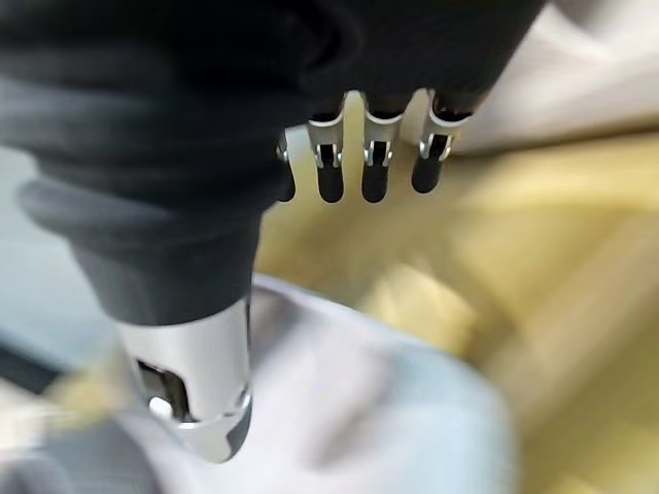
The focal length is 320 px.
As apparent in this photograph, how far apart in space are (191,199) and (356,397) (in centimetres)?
14.5

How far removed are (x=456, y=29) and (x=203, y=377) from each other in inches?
3.15

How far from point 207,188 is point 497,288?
0.146 metres

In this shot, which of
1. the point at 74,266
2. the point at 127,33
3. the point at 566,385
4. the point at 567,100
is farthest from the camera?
the point at 74,266

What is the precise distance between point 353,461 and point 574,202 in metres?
0.152

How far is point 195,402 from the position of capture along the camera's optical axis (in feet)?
0.219

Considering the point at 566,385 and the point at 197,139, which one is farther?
the point at 566,385

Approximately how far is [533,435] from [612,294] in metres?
0.088

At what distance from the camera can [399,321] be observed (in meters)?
0.166

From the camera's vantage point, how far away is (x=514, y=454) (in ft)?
0.565

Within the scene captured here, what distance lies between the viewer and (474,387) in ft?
0.525

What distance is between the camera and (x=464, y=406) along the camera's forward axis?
0.511ft

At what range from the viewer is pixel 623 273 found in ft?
0.473

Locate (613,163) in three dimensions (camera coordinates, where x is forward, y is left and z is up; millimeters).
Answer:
(128, -117, 40)

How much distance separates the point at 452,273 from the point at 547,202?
0.166ft

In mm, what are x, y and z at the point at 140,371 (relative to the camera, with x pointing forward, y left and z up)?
(64, 34, -21)

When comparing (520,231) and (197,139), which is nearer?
(197,139)

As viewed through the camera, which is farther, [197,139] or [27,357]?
[27,357]

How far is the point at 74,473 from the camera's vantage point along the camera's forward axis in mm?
147

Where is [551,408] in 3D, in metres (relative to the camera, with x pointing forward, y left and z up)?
(0.176, -0.127, -0.078)

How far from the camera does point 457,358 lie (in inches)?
6.31

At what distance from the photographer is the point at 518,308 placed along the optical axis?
6.09 inches

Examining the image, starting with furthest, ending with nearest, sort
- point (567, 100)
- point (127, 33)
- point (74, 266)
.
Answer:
point (74, 266), point (567, 100), point (127, 33)
